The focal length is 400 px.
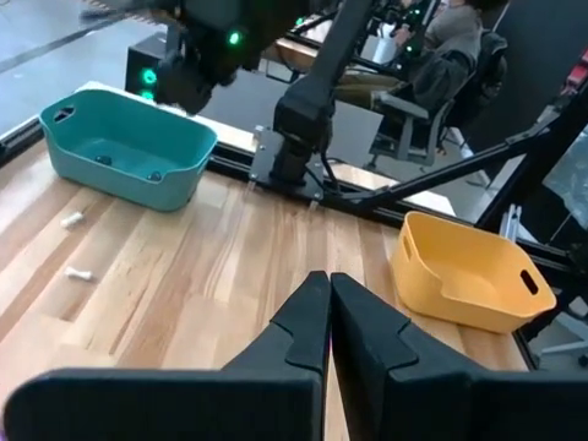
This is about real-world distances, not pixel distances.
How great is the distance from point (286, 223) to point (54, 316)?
1.079 feet

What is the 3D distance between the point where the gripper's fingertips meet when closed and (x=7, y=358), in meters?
0.346

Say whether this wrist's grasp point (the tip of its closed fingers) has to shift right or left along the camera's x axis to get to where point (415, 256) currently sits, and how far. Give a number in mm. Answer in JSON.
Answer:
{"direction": "right", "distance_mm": 143}

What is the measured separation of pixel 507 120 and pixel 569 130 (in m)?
2.913

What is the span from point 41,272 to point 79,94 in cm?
27.9

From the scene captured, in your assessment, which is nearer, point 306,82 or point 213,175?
point 306,82

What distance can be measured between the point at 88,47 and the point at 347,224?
10.630ft

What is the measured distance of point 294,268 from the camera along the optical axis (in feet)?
1.742

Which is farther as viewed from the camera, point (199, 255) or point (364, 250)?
point (364, 250)

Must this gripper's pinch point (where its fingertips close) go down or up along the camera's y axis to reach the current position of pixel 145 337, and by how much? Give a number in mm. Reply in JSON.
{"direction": "down", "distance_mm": 94}

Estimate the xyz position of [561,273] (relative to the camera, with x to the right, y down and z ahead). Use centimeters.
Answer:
(50.0, 10.0, 73.0)

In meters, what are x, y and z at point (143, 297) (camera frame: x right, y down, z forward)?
(-0.159, 0.081, 0.421)

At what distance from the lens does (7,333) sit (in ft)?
1.129

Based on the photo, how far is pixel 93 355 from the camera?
35.4 cm

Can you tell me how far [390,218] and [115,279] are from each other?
1.469ft

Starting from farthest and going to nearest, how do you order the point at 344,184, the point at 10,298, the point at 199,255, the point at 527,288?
the point at 344,184
the point at 527,288
the point at 199,255
the point at 10,298

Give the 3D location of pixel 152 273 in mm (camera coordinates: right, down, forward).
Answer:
(-160, 60, 448)

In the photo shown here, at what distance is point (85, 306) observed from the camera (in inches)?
15.33

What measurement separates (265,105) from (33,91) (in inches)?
65.10

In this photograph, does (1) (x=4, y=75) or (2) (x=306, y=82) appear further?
(1) (x=4, y=75)

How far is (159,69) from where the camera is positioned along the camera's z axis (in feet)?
1.170

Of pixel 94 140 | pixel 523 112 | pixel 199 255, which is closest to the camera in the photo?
pixel 199 255

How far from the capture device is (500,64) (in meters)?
1.973

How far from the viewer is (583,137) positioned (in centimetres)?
240.5

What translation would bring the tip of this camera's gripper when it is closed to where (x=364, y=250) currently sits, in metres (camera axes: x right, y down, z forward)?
(0.098, 0.027, 0.506)

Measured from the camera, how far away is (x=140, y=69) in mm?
2013

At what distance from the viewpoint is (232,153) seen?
685 mm
